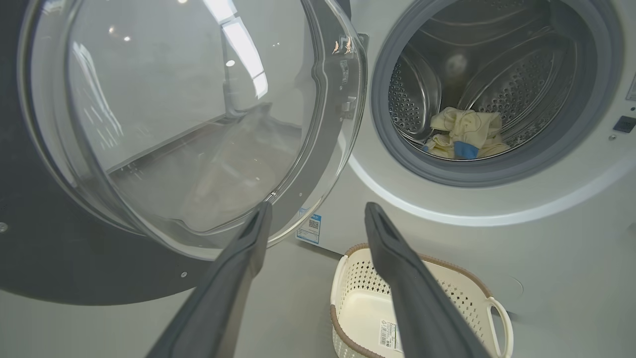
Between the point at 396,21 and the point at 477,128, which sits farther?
the point at 477,128

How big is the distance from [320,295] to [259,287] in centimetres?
15.2

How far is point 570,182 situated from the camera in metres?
0.373

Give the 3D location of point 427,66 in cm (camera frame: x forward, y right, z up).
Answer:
(64.9, 29.5, 28.7)

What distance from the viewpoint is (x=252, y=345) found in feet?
1.627

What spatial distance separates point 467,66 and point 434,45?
10.2 centimetres

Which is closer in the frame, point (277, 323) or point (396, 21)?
point (396, 21)

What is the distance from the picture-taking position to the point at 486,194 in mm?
441

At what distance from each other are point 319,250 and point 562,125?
585 mm

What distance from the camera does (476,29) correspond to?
21.90 inches

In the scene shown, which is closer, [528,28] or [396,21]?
[396,21]

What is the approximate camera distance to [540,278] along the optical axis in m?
0.467

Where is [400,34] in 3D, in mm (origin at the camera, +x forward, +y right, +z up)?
(358, 124, 207)

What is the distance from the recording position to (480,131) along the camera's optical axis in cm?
51.1

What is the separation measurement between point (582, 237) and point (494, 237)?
13.2cm

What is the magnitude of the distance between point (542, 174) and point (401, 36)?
321 mm

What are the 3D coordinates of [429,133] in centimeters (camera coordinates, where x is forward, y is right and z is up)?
(59.8, 27.6, 10.0)

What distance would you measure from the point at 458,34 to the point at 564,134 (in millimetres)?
364

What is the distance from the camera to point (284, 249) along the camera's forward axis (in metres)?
0.699

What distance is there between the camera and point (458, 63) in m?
0.615

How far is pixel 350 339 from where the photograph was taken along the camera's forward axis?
35.3 cm
